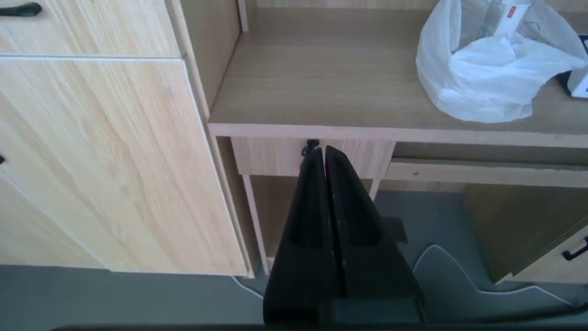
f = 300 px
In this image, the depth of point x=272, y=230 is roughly 948 millimetres.
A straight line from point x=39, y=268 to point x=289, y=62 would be 1045 millimetres long.
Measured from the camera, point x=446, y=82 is 461 millimetres away.
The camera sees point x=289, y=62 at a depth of 600 millimetres.
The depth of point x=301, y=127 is 485 millimetres.
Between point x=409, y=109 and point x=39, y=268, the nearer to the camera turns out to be point x=409, y=109.
